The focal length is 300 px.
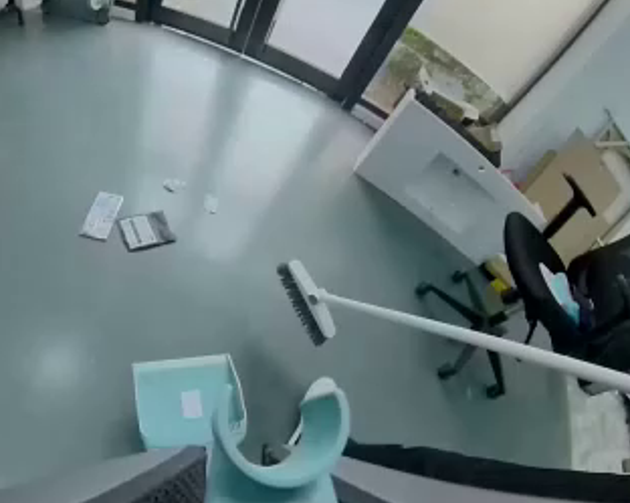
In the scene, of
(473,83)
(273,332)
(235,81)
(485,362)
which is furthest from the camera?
(473,83)

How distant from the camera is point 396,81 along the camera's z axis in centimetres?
207.6

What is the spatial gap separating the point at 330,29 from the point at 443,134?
1.128 metres

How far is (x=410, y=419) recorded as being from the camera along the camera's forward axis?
962 millimetres

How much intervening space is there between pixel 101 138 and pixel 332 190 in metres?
0.973

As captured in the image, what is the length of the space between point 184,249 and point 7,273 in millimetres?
535

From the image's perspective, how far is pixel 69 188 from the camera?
31.66 inches

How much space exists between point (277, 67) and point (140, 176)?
5.168ft

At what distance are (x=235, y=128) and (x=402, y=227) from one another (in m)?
0.886

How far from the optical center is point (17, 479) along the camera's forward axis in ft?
1.095

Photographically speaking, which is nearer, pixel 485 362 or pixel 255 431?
pixel 255 431

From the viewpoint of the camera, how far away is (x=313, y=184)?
4.353 ft

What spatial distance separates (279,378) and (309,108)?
1.521m

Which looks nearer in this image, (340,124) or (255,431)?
(255,431)

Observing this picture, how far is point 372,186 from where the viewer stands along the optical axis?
5.029ft

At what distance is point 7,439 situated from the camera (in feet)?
1.213

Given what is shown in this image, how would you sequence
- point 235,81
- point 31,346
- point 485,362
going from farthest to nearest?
point 235,81
point 485,362
point 31,346

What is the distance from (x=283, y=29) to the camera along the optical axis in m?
1.968

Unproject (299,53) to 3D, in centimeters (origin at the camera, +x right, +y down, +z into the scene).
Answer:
(-4.9, -141.7, 206.8)

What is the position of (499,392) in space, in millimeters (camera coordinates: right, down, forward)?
(891, 613, 1291)

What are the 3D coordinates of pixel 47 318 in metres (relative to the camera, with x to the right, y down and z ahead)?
(-0.670, 0.152, 0.568)

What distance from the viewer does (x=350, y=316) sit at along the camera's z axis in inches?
42.18
